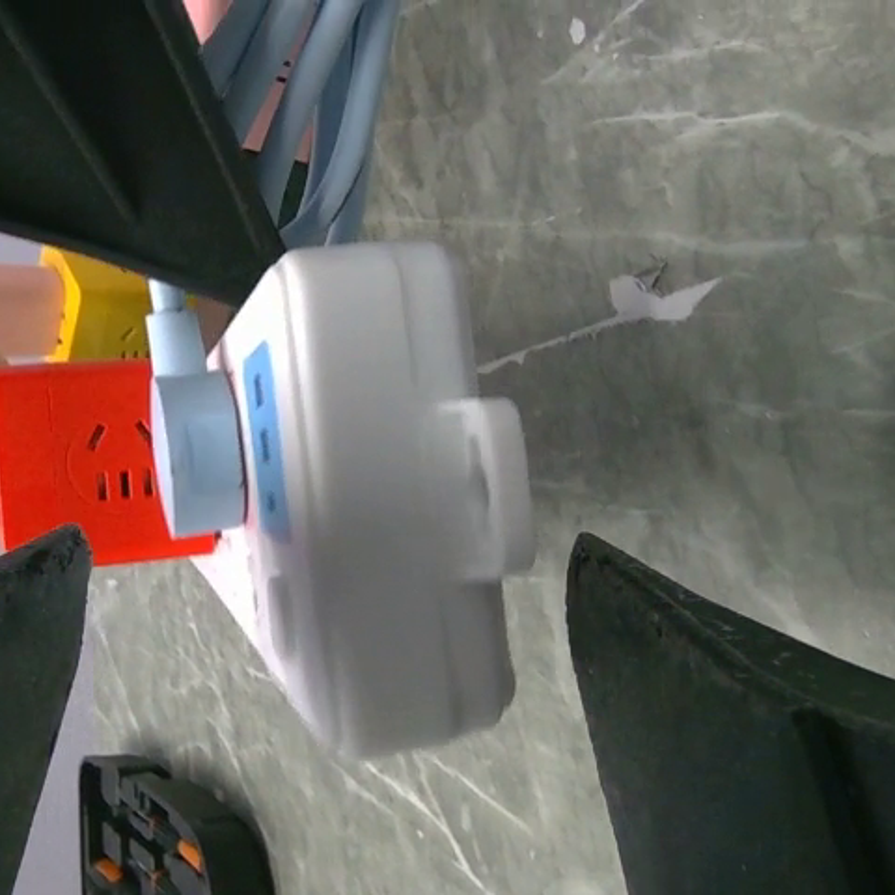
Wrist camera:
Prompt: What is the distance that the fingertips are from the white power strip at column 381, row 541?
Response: 3.8 centimetres.

